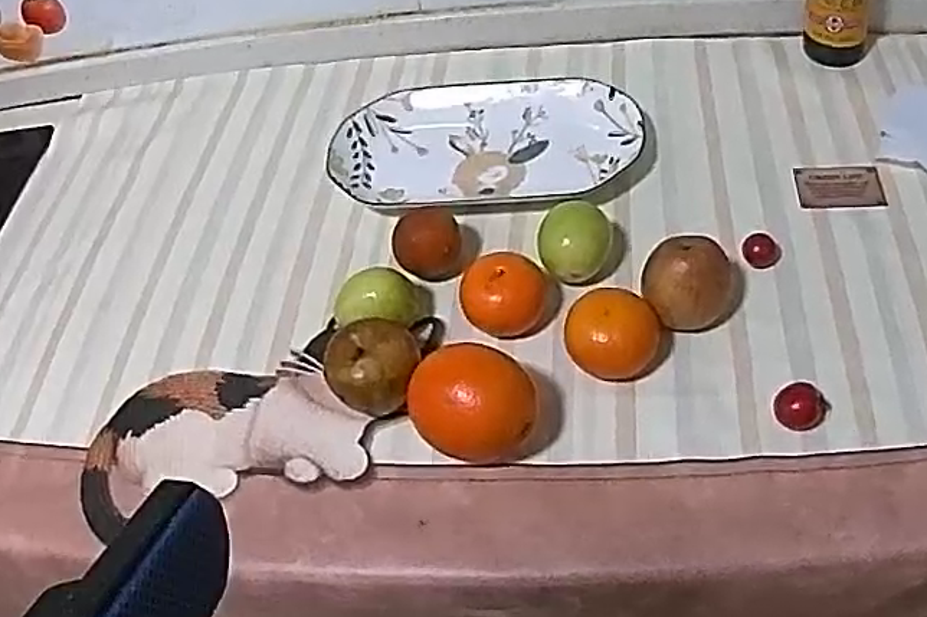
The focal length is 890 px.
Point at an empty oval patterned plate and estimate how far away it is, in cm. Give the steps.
Pixel: (490, 145)
Opposite edges: (326, 160), (655, 135)
Apparent span = √((655 − 326)² + (160 − 135)²) = 330 px
Real span ≈ 28.5 cm
Depth = focal length × real span ÷ apparent span = 890 × 28.5 ÷ 330 = 76.9 cm
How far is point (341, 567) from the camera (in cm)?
51.1
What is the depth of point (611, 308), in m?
0.586
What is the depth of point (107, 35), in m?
0.864
